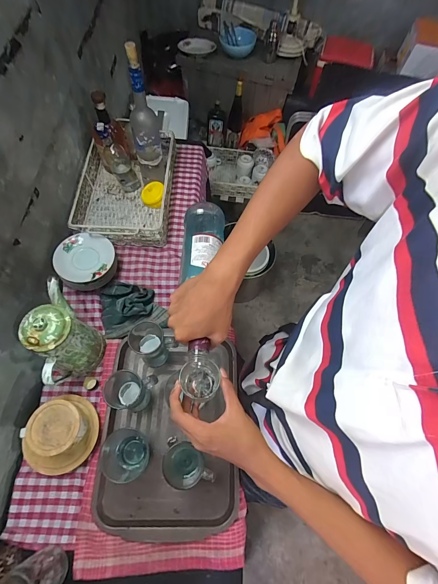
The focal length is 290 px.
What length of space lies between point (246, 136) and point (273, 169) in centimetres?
134.9

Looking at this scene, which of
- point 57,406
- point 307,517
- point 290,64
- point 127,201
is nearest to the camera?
point 307,517

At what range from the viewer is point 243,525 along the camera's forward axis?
613mm

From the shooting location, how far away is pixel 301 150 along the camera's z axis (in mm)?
364

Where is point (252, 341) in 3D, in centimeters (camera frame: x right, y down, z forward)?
(17.5, 26.2, 152.9)

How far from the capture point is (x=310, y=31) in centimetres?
155.4

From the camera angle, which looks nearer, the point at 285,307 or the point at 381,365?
the point at 381,365

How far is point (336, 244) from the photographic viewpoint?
1914mm

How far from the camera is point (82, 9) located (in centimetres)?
85.5

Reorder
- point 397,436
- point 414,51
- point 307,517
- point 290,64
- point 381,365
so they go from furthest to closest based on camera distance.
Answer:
point 290,64 > point 414,51 > point 307,517 > point 381,365 > point 397,436

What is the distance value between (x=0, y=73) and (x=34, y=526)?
0.900m

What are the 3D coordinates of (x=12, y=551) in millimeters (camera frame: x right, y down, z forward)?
(-399, 501, 558)

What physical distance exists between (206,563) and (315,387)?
0.533 m

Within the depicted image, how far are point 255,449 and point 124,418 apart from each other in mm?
423

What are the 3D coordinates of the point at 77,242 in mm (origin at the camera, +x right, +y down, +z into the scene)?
(-377, -132, 771)

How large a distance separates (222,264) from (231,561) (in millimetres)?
610

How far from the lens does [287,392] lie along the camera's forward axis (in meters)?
0.341

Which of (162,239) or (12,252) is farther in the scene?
(162,239)

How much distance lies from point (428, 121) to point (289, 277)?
1542 mm

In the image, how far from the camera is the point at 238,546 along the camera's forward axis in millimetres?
593

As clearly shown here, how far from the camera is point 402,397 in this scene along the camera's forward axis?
0.677 ft

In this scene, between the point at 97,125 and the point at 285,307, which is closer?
the point at 97,125

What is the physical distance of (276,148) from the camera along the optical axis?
1.537 metres
